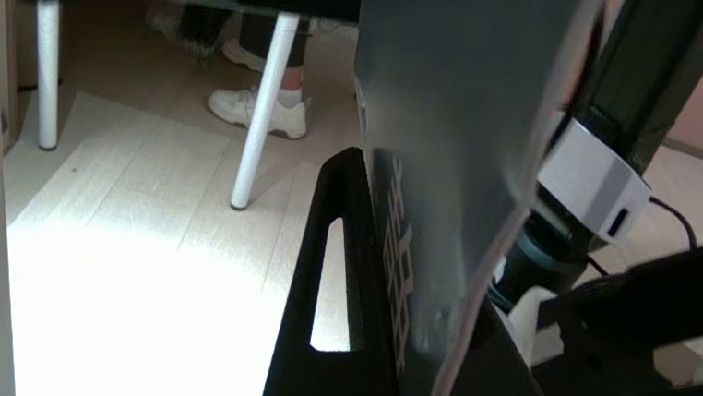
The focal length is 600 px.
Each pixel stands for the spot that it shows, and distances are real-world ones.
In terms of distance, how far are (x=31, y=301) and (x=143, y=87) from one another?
761mm

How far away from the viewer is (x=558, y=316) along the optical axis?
288mm

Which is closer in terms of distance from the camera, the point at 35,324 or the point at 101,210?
the point at 35,324

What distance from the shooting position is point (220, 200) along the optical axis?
1.419m

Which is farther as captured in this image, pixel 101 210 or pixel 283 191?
pixel 283 191

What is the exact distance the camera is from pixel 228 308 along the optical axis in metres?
1.206

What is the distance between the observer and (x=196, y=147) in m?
1.525

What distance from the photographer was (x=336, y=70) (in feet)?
6.811

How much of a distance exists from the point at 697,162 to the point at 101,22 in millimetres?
2240

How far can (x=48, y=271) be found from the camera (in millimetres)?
1115

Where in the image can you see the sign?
(481,37)

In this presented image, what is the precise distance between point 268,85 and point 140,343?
0.559m

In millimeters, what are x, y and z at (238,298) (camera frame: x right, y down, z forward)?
(-235, 208, 1230)

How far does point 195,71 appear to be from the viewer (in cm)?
177.6

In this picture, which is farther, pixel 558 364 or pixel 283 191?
pixel 283 191

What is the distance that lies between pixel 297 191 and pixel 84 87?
0.632 metres

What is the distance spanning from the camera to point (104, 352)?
1042mm

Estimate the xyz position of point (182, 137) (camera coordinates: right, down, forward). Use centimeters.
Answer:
(-44.2, -15.8, 153.4)
